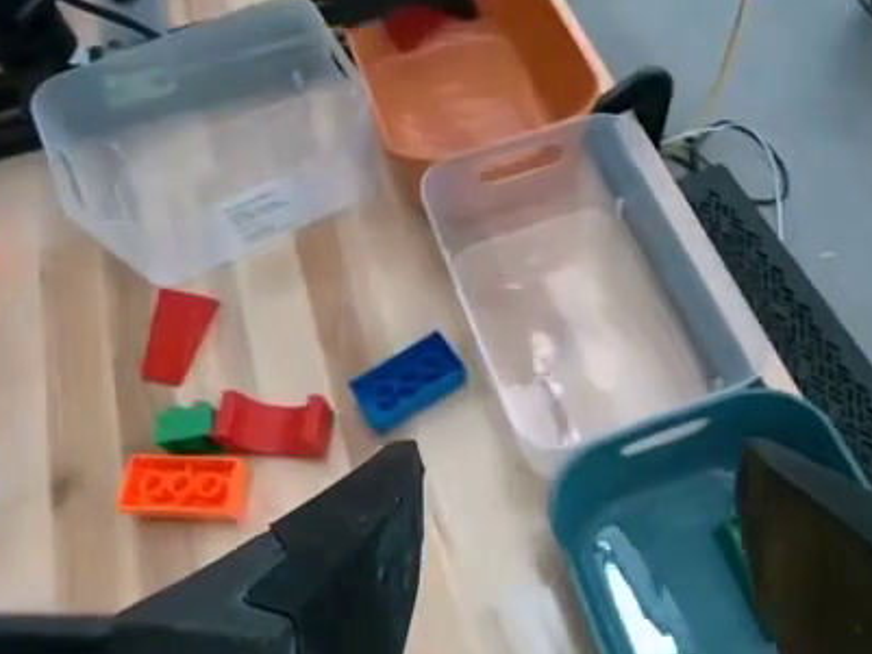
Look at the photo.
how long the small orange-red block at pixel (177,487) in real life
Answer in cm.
It comes to about 7.2 cm.
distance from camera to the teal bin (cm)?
40.2 cm.
